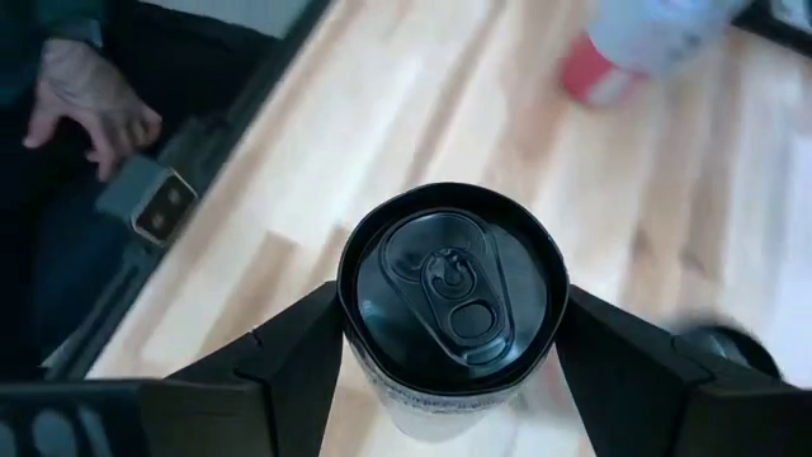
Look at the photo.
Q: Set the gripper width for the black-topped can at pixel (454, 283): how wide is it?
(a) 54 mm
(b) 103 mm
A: (a)
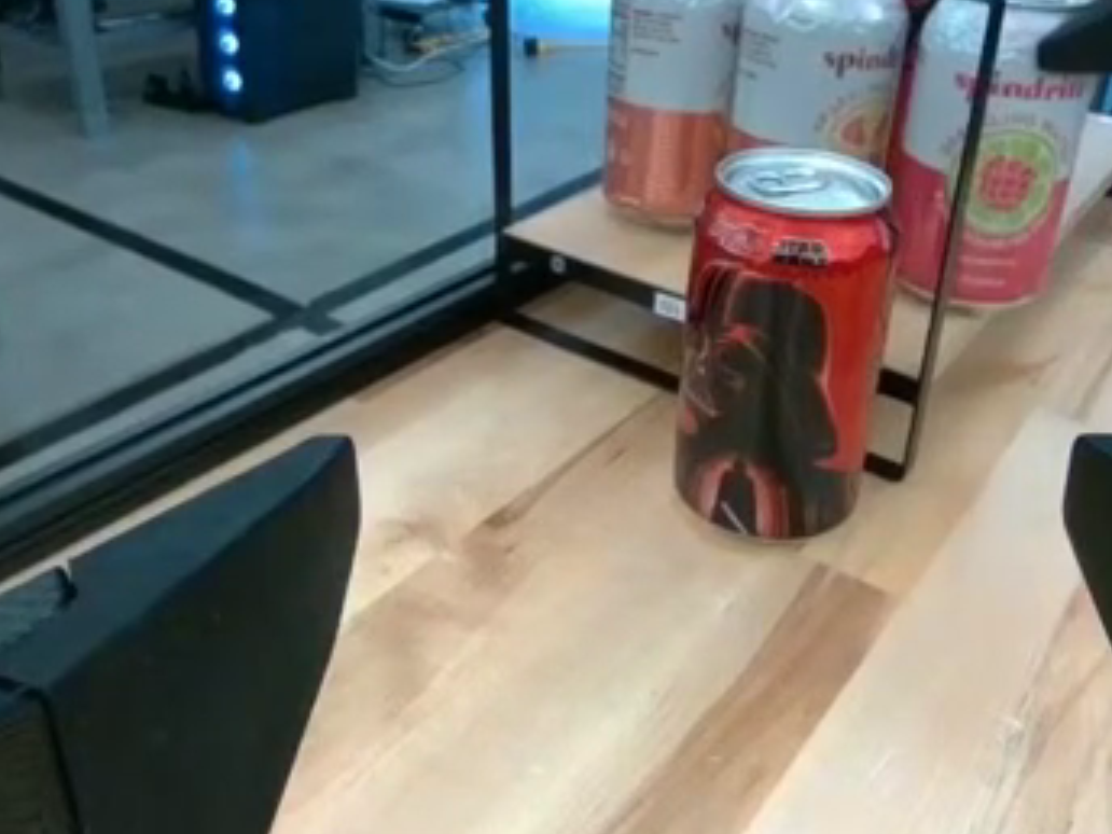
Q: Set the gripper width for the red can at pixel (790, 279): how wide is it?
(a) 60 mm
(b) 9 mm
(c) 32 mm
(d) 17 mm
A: (a)
